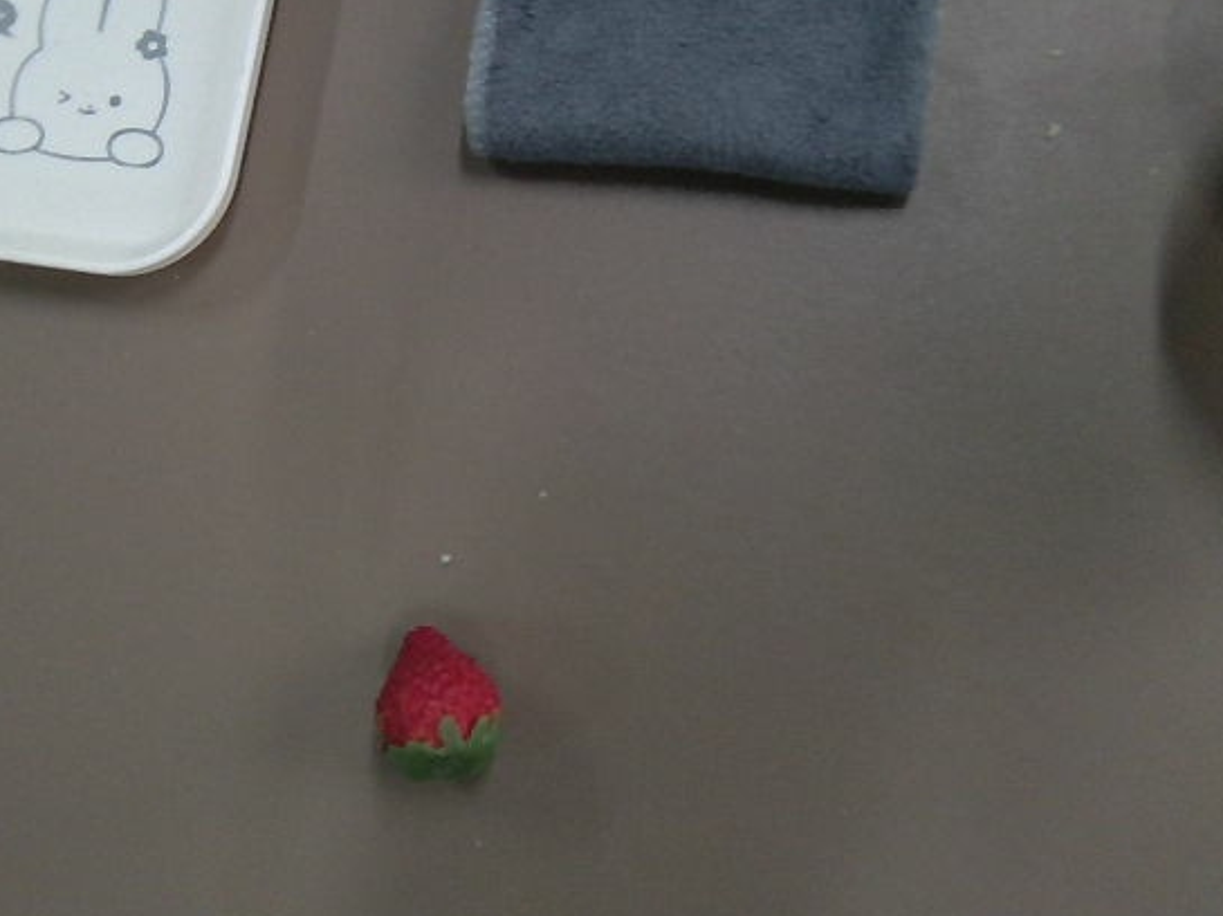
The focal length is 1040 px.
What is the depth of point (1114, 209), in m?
0.268
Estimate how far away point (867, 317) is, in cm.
27.4
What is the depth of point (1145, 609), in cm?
25.2
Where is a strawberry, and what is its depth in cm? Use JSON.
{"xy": [438, 703], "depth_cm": 24.8}
